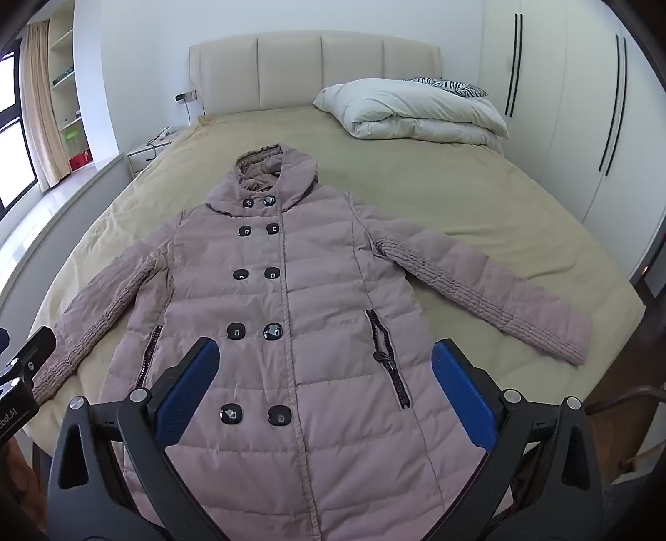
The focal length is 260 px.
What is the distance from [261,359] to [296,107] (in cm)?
195.0

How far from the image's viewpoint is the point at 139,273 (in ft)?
1.260

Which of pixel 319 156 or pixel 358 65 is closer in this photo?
pixel 319 156

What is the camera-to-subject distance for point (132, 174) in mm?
1565

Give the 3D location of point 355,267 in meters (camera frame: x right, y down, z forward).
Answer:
(0.046, -0.004, 0.441)

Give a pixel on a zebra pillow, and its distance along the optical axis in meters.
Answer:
(454,85), 1.130 meters

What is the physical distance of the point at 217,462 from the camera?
20.7 cm

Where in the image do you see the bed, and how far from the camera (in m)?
(479, 200), 0.688 m

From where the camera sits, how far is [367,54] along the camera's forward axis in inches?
57.91

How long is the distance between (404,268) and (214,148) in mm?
1056

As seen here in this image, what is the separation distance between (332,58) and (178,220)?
1.787 metres

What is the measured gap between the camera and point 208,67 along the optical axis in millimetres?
1360

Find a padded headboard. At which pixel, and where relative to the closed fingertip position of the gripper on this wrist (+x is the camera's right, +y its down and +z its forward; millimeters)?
(316,71), offset (-88, -1531, 1405)

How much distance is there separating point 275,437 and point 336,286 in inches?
9.60

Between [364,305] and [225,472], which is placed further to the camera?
[364,305]

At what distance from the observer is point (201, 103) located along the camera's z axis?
1.622 meters

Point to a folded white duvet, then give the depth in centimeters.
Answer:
(412, 110), 108.8 centimeters

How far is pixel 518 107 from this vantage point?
1.226 metres

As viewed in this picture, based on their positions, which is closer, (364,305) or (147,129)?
(364,305)

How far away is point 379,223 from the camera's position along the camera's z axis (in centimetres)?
51.2

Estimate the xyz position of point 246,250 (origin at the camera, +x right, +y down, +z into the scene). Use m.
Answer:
(-0.155, -0.036, 0.472)
